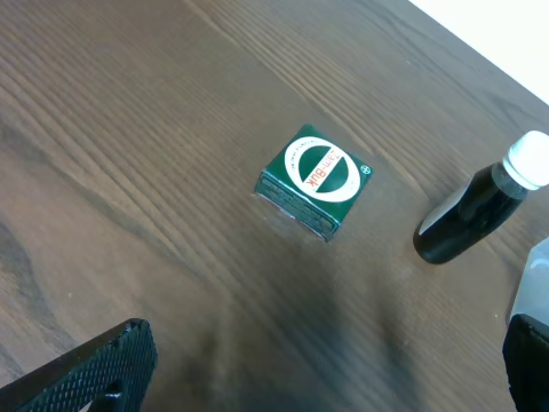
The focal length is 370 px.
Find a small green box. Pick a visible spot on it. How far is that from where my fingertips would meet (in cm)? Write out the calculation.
Where the fingertips would meet: pixel (317, 338), depth ≈ 9.5 cm
Small green box: pixel (313, 179), depth ≈ 25.0 cm
Ahead = object depth - fingertip depth = 25.0 - 9.5 = 15.5 cm
Right of the fingertips ≈ -0.4 cm
Down from the fingertips ≈ -5.3 cm
Straight-line distance = √(ahead² + right² + down²) = √(15.5² + (-0.4)² + (-5.3)²) = 16.4 cm
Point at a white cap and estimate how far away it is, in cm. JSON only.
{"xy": [535, 160], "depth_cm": 20.9}
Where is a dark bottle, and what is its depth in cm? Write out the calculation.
Position in the image: (482, 205)
Edges: (471, 178), (506, 219)
Apparent size = √((506 - 471)² + (219 - 178)²) = 54 px
Real size ≈ 3.4 cm
Distance from the camera = focal length · real size / apparent size = 370 · 3.4 / 54 = 23.3 cm
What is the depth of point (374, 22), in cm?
48.0
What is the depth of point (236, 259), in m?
0.23
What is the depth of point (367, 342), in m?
0.23
